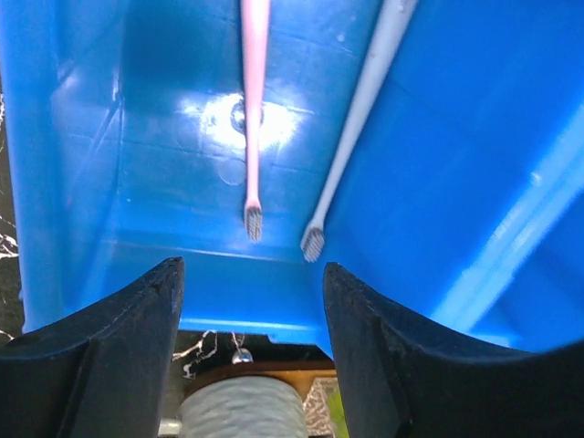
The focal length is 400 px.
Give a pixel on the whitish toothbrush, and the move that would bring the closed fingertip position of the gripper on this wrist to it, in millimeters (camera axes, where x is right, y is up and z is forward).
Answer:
(358, 114), offset (50, 74, 62)

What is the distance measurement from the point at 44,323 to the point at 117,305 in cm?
6.0

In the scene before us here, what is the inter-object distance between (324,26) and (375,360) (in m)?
0.158

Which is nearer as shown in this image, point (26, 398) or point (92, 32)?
point (26, 398)

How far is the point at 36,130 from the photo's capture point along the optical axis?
94 mm

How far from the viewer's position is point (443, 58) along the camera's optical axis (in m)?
0.169

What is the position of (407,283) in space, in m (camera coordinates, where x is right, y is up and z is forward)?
(0.048, -0.027, 0.168)

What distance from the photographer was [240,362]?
0.302 m

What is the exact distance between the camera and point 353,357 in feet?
0.337

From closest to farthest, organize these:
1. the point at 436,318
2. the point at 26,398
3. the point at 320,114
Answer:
1. the point at 26,398
2. the point at 436,318
3. the point at 320,114

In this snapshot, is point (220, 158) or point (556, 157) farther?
point (220, 158)

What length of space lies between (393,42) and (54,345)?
0.186 meters

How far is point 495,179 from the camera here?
13.5 cm

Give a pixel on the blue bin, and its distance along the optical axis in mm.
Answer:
(60, 182), 114 mm

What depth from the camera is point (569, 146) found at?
0.384 feet

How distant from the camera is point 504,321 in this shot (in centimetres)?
29.0

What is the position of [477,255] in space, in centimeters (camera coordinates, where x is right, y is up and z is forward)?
(6.2, -1.2, 13.8)

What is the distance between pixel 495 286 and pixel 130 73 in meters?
0.179

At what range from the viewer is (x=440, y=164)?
16.2cm

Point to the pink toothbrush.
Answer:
(254, 109)
